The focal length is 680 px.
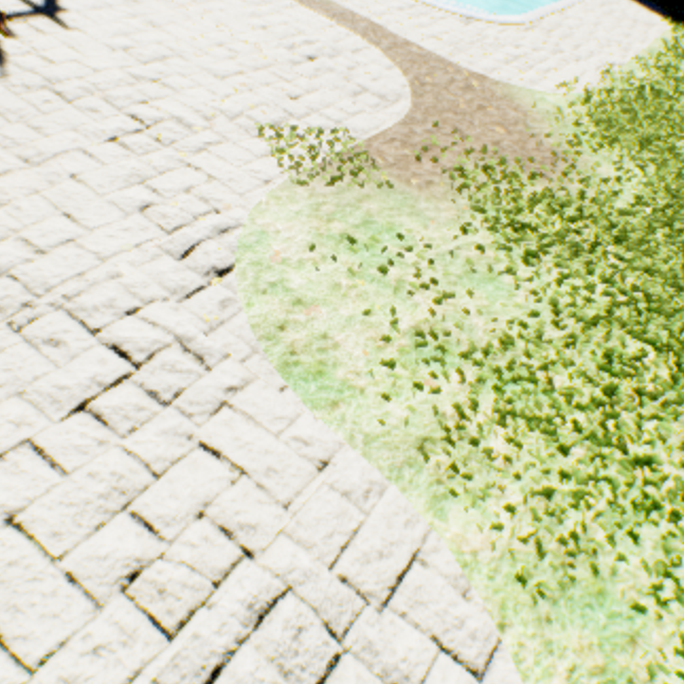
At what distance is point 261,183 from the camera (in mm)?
7262

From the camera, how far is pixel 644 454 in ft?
19.7

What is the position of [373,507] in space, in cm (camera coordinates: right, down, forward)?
(21, 110, 489)

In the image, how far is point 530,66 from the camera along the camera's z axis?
42.5ft

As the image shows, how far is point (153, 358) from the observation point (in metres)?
5.17

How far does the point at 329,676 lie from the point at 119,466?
5.81 feet

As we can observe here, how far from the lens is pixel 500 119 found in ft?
34.6

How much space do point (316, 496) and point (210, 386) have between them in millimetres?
1137

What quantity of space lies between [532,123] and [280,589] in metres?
8.97

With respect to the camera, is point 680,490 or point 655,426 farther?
point 655,426

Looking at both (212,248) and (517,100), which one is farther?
(517,100)

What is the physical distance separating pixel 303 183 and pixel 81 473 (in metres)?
4.20

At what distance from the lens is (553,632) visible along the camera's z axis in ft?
15.4

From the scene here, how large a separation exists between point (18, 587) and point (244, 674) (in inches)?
51.6

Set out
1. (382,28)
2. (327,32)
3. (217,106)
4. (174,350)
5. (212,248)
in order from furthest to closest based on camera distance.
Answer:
(382,28), (327,32), (217,106), (212,248), (174,350)

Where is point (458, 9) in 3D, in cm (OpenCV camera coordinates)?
(269, -771, 1479)

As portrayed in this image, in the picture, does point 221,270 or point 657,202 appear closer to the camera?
point 221,270

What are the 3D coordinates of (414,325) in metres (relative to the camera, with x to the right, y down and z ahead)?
(0.66, -0.20, 6.37)

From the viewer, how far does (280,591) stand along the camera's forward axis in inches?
169

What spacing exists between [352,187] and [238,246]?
199cm

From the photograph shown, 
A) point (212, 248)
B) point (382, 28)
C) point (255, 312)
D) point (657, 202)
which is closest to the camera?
point (255, 312)

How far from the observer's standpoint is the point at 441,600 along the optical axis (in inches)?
180

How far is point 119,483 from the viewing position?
4.42 m
